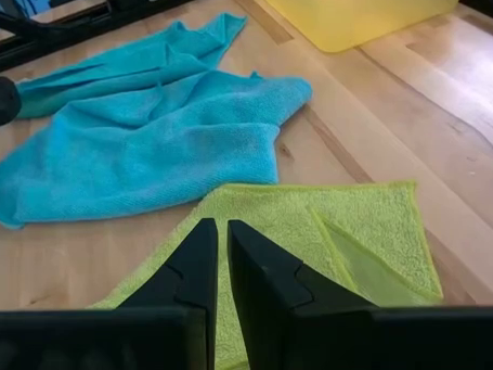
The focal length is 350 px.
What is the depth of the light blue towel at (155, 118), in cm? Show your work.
True size ≈ 32.9 cm
Edges: (15, 150), (308, 84)
Size in pixels = √((308 - 15)² + (150 - 84)²) = 300 px
Depth = focal length × true size / size in pixels = 350 × 32.9 / 300 = 38.4 cm
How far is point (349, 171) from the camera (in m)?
0.29
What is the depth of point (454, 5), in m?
0.39
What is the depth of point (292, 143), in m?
0.33
